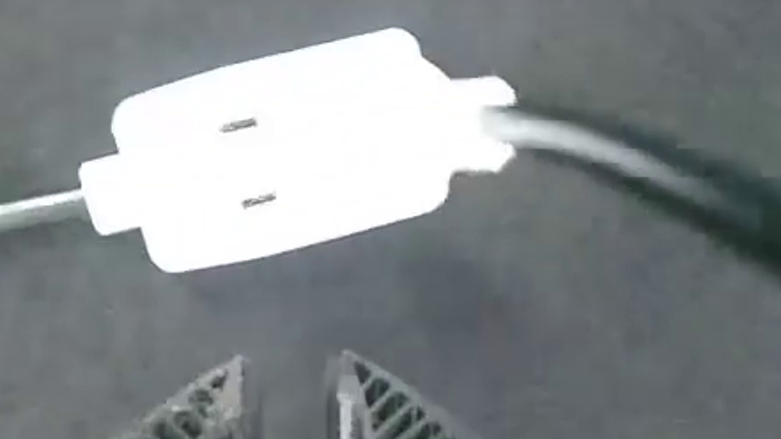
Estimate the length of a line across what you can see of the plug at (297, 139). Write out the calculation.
Real size ≈ 2.9 cm
Edges: (276, 55), (323, 241)
Size in the image = √((323 − 276)² + (241 − 55)²) = 192 px
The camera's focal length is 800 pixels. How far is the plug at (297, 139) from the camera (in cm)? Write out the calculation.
Depth = focal length × real size ÷ size in the image = 800 × 2.9 ÷ 192 = 12.1 cm
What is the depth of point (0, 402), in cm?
14.2
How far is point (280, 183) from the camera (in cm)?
12.0
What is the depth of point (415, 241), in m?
0.149
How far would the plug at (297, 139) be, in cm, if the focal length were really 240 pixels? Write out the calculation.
Depth = focal length × real size ÷ size in the image = 240 × 2.9 ÷ 192 = 3.6 cm
